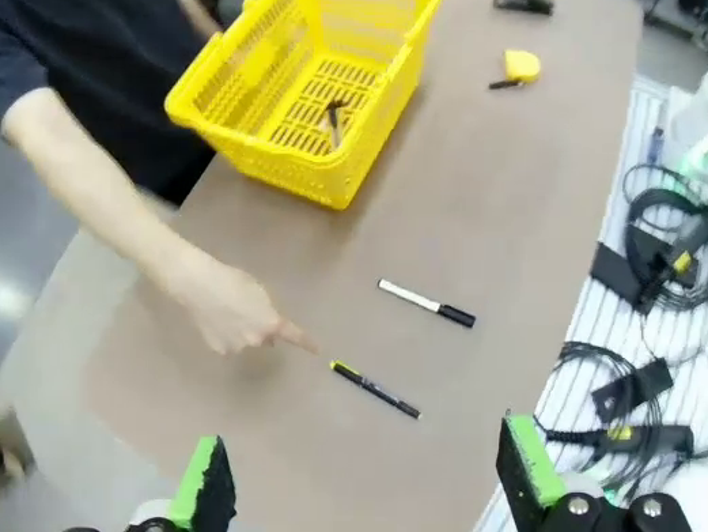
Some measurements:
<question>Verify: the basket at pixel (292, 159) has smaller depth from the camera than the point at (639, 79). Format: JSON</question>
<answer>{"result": true}</answer>
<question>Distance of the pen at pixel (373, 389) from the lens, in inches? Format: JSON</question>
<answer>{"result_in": 24.0}</answer>
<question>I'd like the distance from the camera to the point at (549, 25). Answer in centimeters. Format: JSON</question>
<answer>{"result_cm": 80.9}</answer>
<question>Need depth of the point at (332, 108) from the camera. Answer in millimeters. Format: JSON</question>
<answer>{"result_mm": 756}</answer>
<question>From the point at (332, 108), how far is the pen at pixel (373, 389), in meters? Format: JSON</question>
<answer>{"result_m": 0.436}</answer>
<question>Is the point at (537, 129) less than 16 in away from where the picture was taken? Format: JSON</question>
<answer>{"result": false}</answer>
